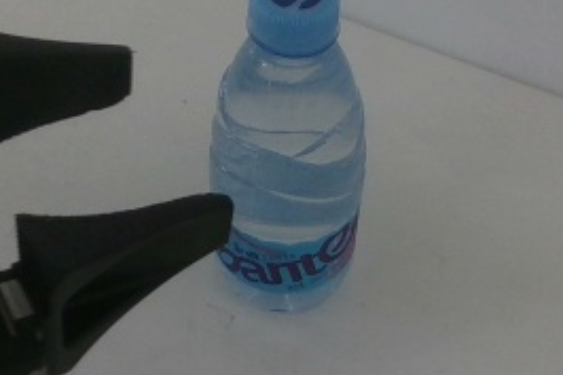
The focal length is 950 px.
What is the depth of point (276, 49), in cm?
33.6
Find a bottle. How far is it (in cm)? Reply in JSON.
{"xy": [288, 145], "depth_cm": 36.2}
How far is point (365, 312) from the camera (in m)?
0.451
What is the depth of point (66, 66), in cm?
31.9
